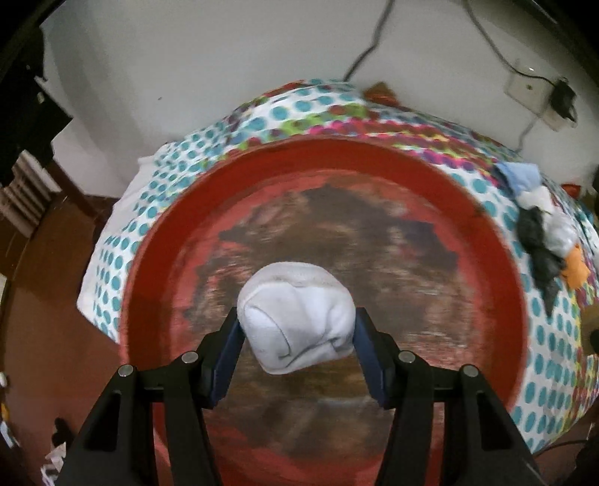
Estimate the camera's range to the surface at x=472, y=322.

Maybe 15.5 cm.

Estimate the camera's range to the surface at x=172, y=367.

Maybe 6.9 cm.

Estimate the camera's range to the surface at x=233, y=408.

Maybe 13.4 cm.

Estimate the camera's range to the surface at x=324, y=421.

Maybe 12.9 cm.

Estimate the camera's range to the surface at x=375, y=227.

Maybe 20.2 cm.

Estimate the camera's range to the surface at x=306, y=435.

Maybe 12.4 cm.

